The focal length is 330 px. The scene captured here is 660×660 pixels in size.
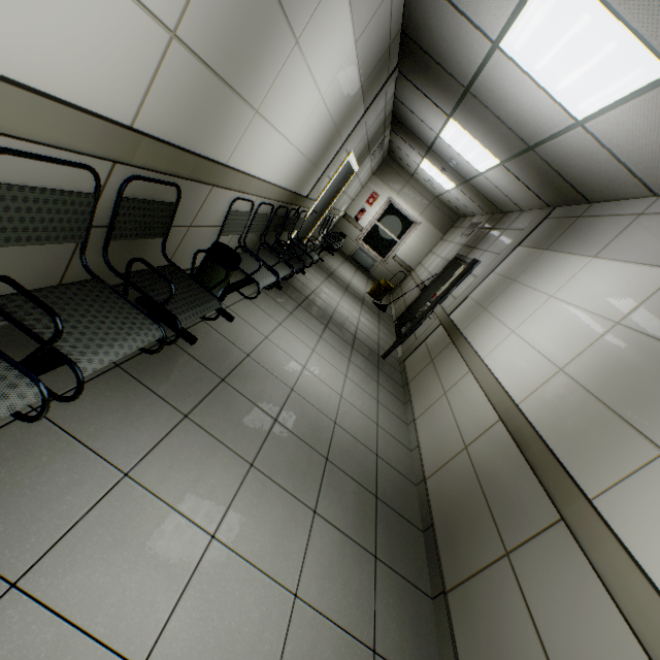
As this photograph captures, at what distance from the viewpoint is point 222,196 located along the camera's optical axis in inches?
110

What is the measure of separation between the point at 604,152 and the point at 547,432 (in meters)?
2.62

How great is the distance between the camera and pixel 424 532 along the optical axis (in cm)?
261

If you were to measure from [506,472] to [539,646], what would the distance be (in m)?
0.98

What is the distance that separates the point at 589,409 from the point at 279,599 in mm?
2146

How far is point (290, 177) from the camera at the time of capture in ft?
13.0

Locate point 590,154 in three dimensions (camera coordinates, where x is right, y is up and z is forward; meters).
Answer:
(2.50, 1.69, 3.17)

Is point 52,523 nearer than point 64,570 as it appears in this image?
No

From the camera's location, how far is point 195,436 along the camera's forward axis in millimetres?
1937

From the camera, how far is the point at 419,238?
429 inches

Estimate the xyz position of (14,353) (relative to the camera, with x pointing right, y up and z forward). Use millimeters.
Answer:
(-1555, -115, 1629)

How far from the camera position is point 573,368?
248 cm

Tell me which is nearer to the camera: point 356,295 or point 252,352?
point 252,352

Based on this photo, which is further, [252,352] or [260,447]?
[252,352]

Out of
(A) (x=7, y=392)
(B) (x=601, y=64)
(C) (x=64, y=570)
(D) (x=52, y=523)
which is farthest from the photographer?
(B) (x=601, y=64)

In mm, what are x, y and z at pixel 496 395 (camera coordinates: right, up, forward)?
(1490, -586, 2953)

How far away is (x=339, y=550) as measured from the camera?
198 cm

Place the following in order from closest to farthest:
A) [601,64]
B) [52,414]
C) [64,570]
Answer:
[64,570] < [52,414] < [601,64]

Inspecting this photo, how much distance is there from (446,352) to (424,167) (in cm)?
575

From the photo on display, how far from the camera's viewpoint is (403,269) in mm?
11273

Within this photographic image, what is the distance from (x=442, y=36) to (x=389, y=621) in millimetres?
4804

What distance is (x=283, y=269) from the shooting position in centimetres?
396

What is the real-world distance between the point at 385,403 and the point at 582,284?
93.4 inches
